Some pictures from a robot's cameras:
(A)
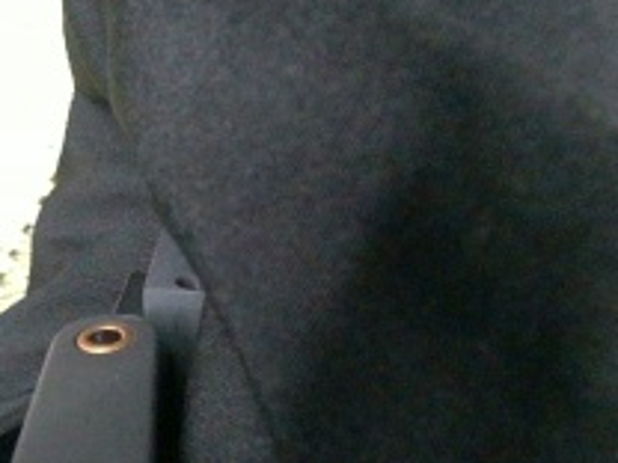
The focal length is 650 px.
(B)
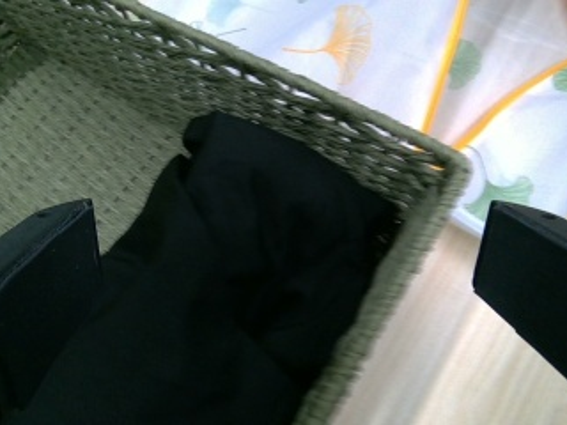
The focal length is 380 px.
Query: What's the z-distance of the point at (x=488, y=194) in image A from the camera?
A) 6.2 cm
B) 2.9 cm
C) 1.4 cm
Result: A
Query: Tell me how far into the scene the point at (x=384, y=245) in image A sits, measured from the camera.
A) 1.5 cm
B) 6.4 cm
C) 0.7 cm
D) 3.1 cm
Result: B
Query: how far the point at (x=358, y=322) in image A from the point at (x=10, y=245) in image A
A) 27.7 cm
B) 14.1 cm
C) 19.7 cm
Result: C
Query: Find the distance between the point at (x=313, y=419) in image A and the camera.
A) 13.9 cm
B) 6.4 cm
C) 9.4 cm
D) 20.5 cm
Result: B
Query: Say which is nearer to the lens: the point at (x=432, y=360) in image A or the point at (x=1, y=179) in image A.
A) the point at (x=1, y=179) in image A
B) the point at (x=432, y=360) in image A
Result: B
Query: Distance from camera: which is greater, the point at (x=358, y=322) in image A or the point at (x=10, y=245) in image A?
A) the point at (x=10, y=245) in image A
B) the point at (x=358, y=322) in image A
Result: A
